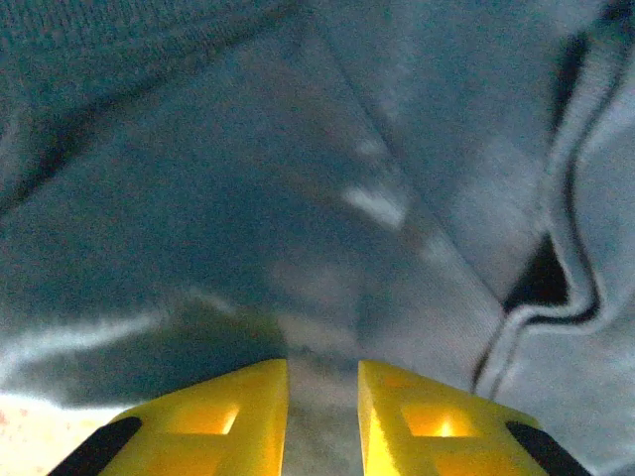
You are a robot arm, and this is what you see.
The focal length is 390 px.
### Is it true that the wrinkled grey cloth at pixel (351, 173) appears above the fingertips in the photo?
yes

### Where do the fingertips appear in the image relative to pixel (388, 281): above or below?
below

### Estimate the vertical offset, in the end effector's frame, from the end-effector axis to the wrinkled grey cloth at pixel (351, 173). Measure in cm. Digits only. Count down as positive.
-4.5

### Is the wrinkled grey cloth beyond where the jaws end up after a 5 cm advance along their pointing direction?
no

